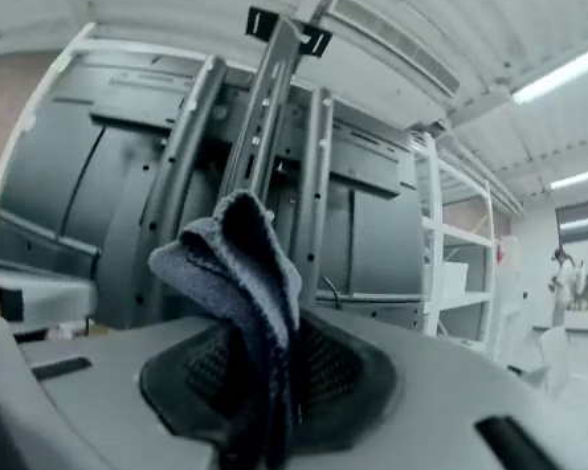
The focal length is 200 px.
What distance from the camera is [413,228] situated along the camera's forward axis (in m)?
0.54

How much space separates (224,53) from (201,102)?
161.8cm

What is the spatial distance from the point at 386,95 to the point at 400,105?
17.3 centimetres

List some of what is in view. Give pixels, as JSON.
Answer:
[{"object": "cloth", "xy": [240, 270]}]

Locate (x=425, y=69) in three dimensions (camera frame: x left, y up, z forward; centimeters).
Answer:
(-100.1, 115.4, 103.9)

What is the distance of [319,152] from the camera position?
308 millimetres

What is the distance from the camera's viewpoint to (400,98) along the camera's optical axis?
1.36m

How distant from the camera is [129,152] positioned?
310 millimetres

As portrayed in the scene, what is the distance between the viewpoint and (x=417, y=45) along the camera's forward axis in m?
0.92

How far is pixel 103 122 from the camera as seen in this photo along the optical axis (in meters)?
0.23

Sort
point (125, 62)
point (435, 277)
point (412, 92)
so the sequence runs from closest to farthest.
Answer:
point (125, 62) < point (435, 277) < point (412, 92)

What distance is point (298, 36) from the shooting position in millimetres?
373

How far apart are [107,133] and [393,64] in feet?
5.62

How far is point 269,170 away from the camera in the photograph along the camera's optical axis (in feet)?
1.06

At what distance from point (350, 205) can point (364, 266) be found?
0.14 meters

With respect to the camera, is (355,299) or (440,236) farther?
(440,236)

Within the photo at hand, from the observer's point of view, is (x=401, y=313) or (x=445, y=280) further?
(x=445, y=280)

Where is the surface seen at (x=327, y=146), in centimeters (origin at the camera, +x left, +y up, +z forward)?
(-5.8, 14.5, 31.0)
